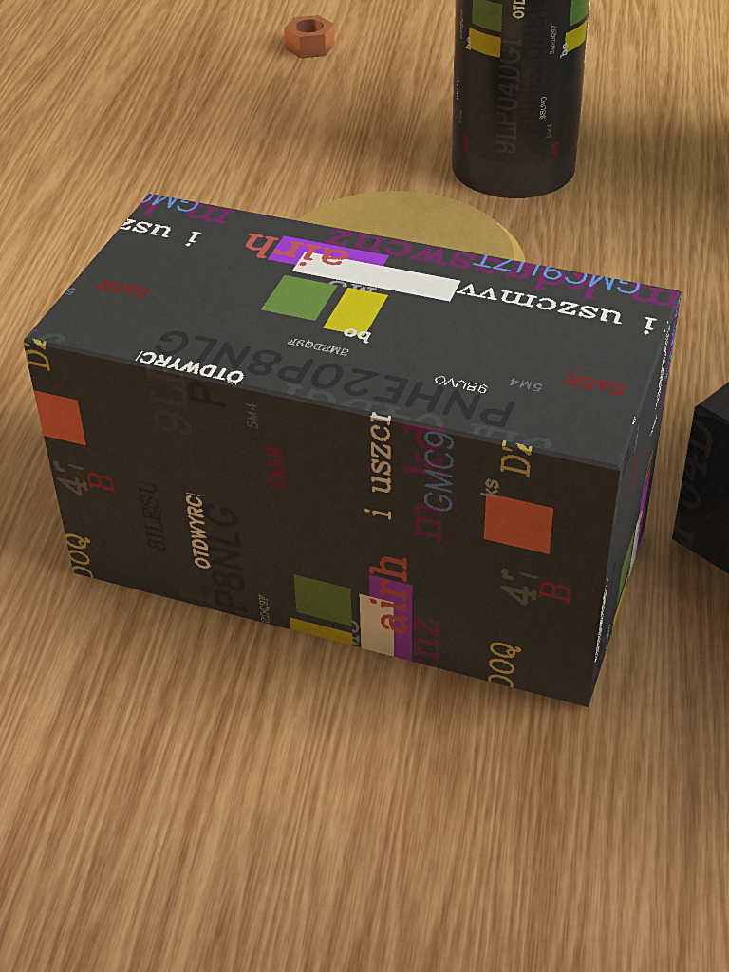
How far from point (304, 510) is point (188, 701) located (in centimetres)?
6.2

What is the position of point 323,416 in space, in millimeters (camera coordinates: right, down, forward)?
(-10, -16, 347)

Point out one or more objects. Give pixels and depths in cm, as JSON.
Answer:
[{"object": "box", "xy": [358, 437], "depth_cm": 34.8}]

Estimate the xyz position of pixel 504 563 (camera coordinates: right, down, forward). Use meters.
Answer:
(0.034, 0.019, 0.359)

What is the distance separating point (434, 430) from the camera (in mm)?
338

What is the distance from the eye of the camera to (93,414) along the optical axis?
37.5 centimetres

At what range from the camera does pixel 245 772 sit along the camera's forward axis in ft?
1.219

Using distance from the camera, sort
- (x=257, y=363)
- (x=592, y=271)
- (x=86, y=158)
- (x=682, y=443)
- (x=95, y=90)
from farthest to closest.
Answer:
1. (x=95, y=90)
2. (x=86, y=158)
3. (x=592, y=271)
4. (x=682, y=443)
5. (x=257, y=363)

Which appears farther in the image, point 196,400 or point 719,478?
point 719,478

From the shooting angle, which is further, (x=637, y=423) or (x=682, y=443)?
(x=682, y=443)

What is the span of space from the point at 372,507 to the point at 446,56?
0.348 metres

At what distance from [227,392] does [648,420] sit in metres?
0.104

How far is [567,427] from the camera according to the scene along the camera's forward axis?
33.7 centimetres

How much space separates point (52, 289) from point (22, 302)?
0.012m

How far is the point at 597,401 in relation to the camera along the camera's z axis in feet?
1.127

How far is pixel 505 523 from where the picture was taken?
35.0cm

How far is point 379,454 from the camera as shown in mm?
349

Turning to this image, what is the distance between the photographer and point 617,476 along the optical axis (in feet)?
1.078
